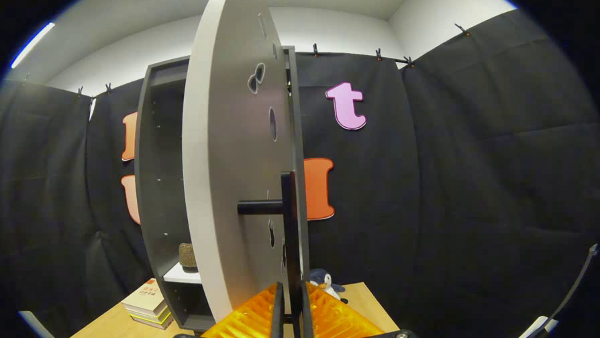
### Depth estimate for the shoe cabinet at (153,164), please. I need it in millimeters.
Roughly 458 millimetres from the viewpoint.

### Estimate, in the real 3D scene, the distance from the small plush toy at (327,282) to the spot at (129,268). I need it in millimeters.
About 1011 millimetres apart.

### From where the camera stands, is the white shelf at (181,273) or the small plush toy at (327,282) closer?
Pretty sure it's the white shelf.

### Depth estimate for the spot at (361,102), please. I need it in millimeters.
Roughly 960 millimetres from the viewpoint.

